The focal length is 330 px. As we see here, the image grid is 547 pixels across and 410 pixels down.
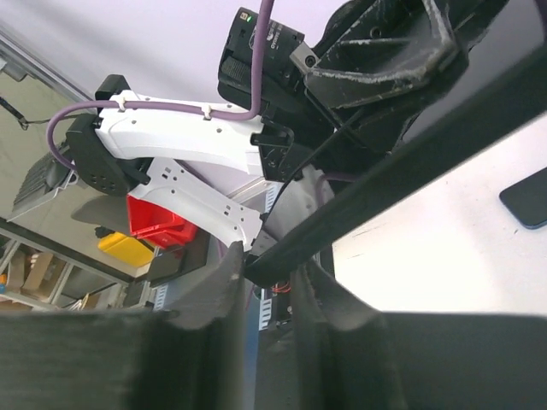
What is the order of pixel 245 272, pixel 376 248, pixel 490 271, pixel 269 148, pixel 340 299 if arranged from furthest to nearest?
pixel 376 248 > pixel 490 271 > pixel 269 148 > pixel 245 272 > pixel 340 299

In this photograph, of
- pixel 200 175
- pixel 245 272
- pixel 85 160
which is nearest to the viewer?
pixel 245 272

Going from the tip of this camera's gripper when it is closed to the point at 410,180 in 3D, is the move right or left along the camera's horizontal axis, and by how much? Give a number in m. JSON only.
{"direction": "right", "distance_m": 0.033}

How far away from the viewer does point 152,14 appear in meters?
0.582

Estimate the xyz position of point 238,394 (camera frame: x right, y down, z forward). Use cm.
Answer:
(-0.8, 4.2, 7.5)

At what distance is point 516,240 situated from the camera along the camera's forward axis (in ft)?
1.409

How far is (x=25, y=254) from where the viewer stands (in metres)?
2.316

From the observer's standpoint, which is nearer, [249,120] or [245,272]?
[245,272]

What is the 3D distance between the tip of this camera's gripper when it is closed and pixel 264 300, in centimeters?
52.6

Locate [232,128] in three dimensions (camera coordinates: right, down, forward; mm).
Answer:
(-40, -77, 319)

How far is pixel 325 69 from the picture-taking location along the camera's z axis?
0.155 metres

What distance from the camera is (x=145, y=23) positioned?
59.5 centimetres

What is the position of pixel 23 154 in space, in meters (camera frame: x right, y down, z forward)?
(-1.869, -0.411, 2.459)

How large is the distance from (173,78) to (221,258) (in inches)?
16.24

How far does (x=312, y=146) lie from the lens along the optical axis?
282 millimetres

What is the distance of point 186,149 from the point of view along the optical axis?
0.350 m

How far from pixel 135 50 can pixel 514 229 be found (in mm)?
700

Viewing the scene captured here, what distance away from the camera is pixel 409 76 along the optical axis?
10.8 centimetres

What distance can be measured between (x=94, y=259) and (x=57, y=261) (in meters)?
0.245

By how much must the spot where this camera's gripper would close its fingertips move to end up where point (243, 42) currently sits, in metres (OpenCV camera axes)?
(-0.020, -0.131, 0.076)

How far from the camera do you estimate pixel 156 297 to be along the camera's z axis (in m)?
0.895

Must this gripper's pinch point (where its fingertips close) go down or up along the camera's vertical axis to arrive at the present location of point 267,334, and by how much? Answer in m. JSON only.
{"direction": "down", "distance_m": 0.208}

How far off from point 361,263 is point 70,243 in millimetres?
2576

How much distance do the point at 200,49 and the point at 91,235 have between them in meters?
2.416

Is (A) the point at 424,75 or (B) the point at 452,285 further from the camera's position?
(B) the point at 452,285

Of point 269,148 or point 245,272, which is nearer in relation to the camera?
point 245,272

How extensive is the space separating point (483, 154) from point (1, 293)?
271.6 centimetres
